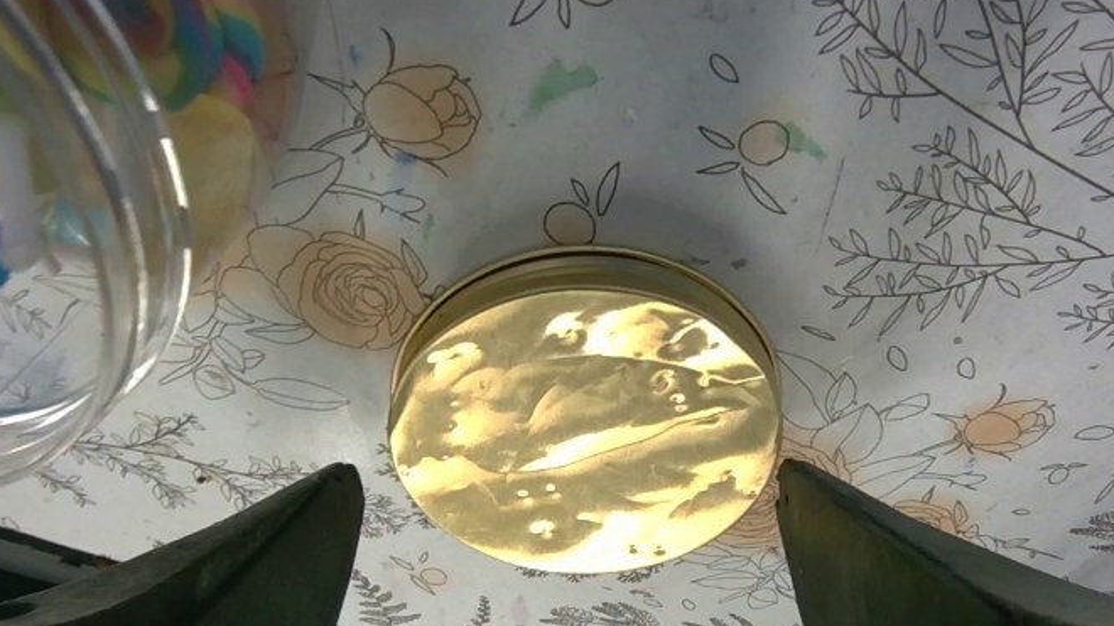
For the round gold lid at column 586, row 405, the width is 7cm.
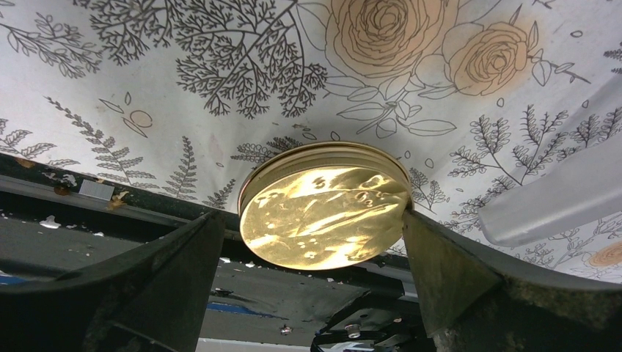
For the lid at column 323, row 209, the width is 7cm.
